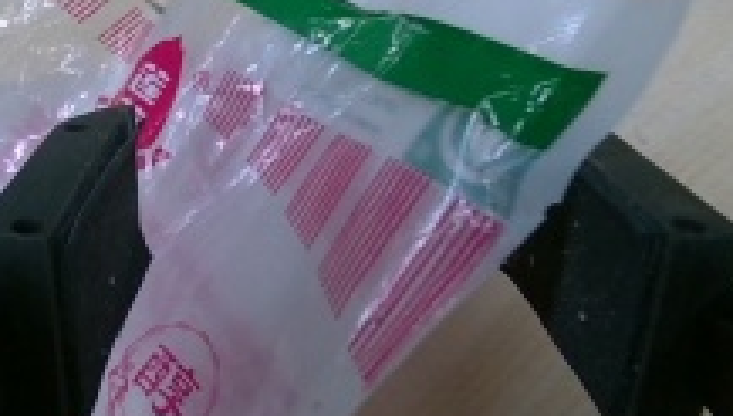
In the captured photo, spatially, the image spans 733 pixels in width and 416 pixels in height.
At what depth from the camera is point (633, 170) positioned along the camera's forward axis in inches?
3.52

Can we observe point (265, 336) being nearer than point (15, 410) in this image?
No

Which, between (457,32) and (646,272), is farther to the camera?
(457,32)

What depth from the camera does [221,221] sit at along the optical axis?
0.117 m

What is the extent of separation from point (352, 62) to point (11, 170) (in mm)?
64

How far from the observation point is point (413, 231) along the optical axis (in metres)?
0.099

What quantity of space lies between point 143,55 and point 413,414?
8.1 centimetres

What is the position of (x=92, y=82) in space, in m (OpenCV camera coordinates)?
(-0.052, -0.024, 0.133)

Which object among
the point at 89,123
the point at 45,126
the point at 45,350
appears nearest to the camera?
the point at 45,350

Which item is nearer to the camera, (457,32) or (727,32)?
(457,32)

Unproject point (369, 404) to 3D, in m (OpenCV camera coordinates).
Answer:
(0.000, 0.035, 0.135)

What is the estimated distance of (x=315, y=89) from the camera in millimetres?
118

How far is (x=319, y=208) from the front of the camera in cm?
10.9

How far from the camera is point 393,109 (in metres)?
0.110

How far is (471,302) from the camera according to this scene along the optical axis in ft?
0.450

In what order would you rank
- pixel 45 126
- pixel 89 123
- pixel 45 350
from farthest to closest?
1. pixel 45 126
2. pixel 89 123
3. pixel 45 350

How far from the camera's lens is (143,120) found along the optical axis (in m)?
0.128

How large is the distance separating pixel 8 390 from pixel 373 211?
2.04 inches

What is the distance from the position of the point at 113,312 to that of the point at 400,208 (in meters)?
0.041

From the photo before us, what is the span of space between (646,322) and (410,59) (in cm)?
5.2

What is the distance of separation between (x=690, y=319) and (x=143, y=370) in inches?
2.96

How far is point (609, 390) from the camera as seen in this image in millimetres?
86

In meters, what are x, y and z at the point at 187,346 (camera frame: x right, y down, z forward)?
(-0.027, 0.021, 0.110)
